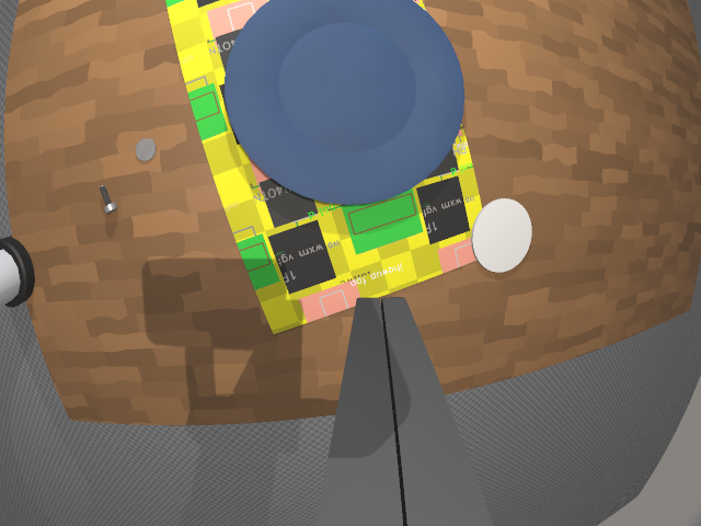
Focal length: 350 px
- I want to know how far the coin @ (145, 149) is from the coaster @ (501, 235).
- Close to 43.0cm.
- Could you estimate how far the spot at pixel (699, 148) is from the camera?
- Looks like 47.8cm.
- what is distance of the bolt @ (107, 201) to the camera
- The camera is 30.5cm from the bolt @ (107, 201).
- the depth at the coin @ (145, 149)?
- Approximately 30.9cm.
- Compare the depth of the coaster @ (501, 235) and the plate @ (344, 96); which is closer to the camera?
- The closer one is the plate.
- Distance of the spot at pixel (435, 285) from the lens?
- 41.3cm from the camera.
